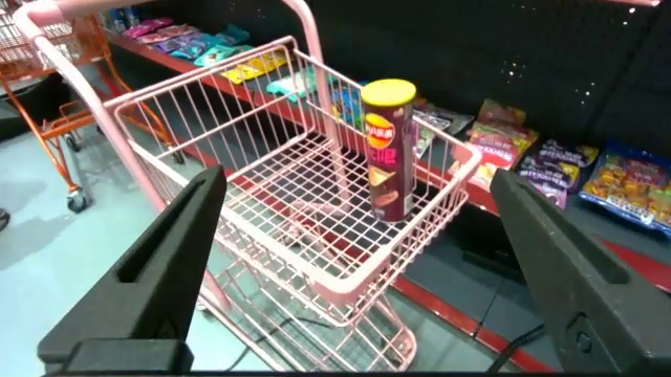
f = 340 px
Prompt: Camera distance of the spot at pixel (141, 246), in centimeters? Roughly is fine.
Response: 9

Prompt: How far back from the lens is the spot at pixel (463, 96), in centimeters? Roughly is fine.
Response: 93

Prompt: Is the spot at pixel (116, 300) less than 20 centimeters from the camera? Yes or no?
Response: yes

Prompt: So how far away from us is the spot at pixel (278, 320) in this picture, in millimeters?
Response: 1006

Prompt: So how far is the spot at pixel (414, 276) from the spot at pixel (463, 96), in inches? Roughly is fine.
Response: 21

